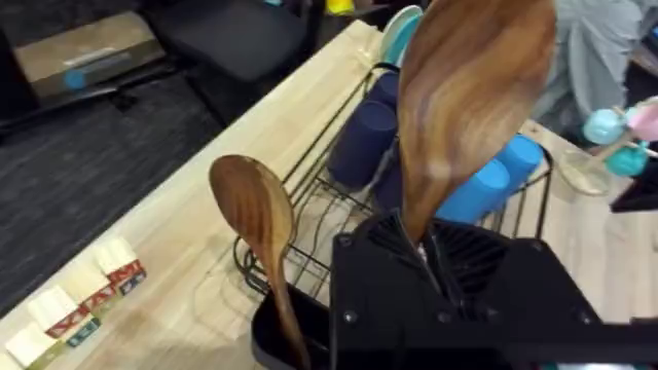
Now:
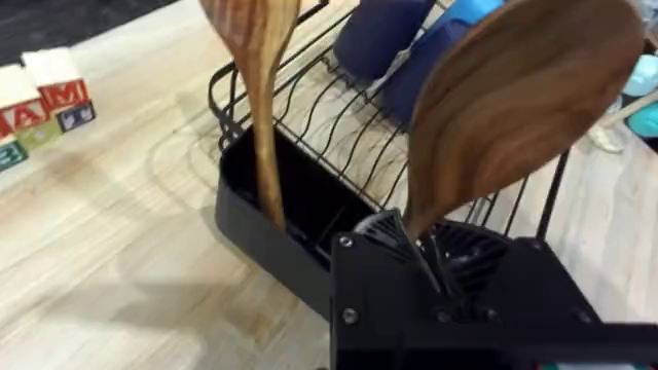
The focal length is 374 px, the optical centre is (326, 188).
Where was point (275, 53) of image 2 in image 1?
[281, 248]
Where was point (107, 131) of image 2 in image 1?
[156, 285]
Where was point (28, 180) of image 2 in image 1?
[103, 343]
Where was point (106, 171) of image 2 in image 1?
[160, 320]
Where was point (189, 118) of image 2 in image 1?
[218, 257]
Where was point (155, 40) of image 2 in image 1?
[182, 195]
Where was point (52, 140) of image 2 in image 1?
[117, 304]
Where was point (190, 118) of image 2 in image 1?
[219, 257]
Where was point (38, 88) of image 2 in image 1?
[107, 276]
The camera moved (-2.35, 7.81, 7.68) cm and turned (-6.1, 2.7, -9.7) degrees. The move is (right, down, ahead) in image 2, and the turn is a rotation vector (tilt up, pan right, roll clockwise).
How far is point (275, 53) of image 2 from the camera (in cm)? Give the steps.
In image 1: (281, 248)
Lens distortion: small
Without the rotation = (281, 248) rotated by (6.1, -2.7, 9.7) degrees = (258, 198)
Parallax in y = 198 - 53 = 145 px
Pixels from centre = 198 - 188 = 10 px
Depth = (focal length × move down - pixels from centre × move ahead) / parallax = (374 × 7.81 - 10 × 7.68) / 145 = (2920.94 - 76.8) / 145 = 2844.14 / 145 = 19.6 cm
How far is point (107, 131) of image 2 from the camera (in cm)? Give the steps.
In image 1: (156, 285)
Lens distortion: small
Without the rotation = (156, 285) rotated by (6.1, -2.7, 9.7) degrees = (127, 214)
Parallax in y = 214 - 131 = 83 px
Pixels from centre = 214 - 188 = 26 px
Depth = (focal length × move down - pixels from centre × move ahead) / parallax = (374 × 7.81 - 26 × 7.68) / 83 = (2920.94 - 199.68) / 83 = 2721.26 / 83 = 32.8 cm
